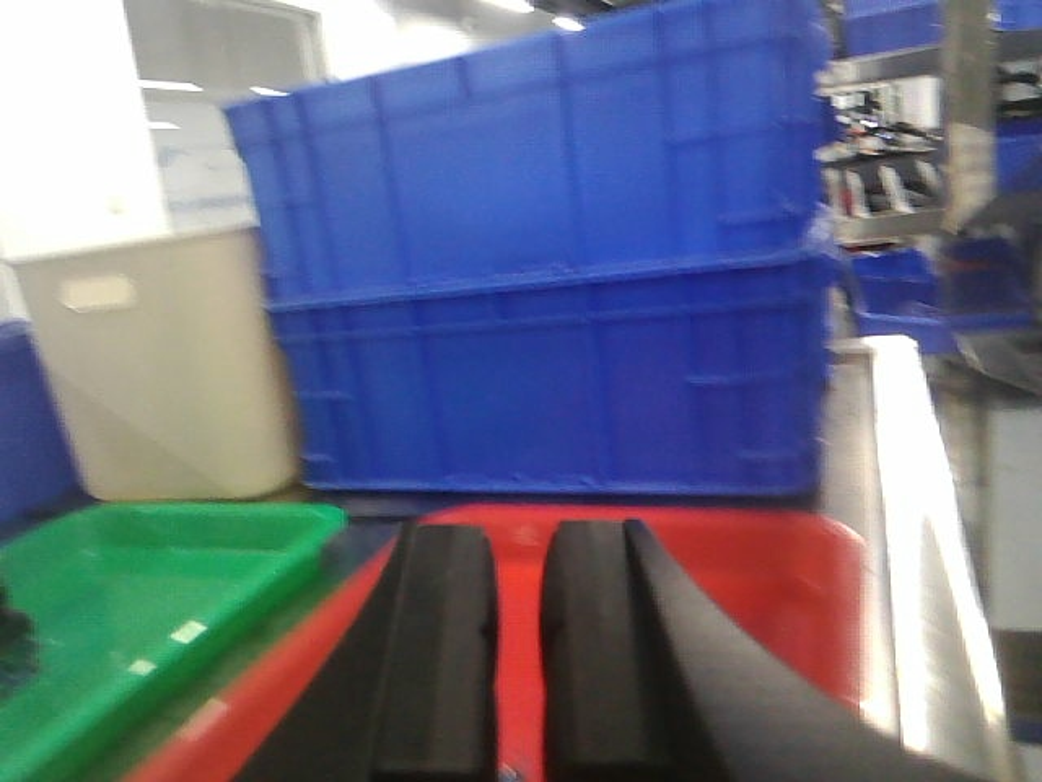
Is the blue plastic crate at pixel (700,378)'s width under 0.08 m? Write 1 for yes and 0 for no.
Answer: 0
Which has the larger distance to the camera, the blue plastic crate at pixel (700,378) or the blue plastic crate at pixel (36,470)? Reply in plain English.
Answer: Looking at the blue plastic crate at pixel (700,378) and the blue plastic crate at pixel (36,470), the one further back is the blue plastic crate at pixel (36,470).
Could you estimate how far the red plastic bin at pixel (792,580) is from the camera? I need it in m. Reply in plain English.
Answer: By my estimate, the red plastic bin at pixel (792,580) is 0.43 m from the camera.
